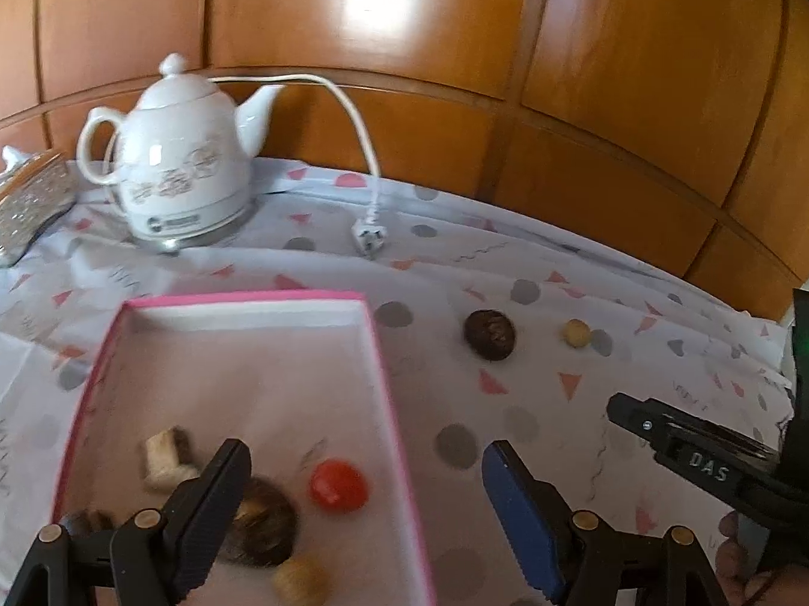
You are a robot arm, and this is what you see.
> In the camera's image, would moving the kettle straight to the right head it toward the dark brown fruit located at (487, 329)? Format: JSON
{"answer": "yes"}
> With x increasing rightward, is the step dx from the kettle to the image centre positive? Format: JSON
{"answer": "yes"}
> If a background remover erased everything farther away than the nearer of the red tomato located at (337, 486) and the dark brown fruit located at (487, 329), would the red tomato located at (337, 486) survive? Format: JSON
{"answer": "yes"}
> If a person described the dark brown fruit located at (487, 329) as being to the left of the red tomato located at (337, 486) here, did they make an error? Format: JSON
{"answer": "yes"}
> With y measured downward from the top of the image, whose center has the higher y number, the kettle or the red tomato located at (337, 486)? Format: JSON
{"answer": "the red tomato"}
